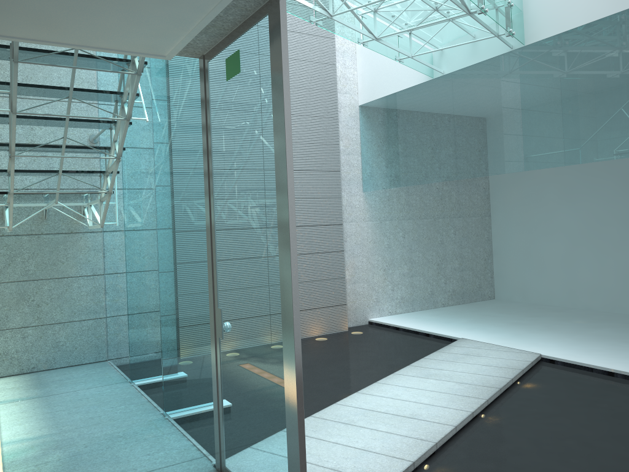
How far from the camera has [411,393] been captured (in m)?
3.73

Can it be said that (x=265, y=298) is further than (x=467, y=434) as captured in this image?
No

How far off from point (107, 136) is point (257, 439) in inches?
133

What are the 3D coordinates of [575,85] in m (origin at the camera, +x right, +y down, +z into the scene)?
(2.07, -1.04, 4.31)

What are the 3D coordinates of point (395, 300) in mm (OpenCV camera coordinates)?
(1041, 1062, 6960)

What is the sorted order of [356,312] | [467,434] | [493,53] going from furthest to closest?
1. [356,312]
2. [493,53]
3. [467,434]

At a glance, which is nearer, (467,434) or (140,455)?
(140,455)

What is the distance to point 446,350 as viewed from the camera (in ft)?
16.1

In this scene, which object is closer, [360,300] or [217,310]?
[217,310]

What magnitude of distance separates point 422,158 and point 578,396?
9.46ft

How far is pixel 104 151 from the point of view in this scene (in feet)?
13.0

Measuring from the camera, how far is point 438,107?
18.4 feet

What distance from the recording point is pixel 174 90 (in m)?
3.12

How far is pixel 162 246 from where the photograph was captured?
11.2 feet

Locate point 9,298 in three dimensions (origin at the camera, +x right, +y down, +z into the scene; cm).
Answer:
(-264, 71, 471)

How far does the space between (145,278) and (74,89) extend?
1.33 meters

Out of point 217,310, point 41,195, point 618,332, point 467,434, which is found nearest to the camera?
point 217,310

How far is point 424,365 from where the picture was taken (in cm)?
445

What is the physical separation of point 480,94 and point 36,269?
4.35 metres

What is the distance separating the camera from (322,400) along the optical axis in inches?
152

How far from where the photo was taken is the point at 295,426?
1.98 meters

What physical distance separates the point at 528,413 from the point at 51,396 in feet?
11.0

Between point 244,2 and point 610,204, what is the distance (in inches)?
228
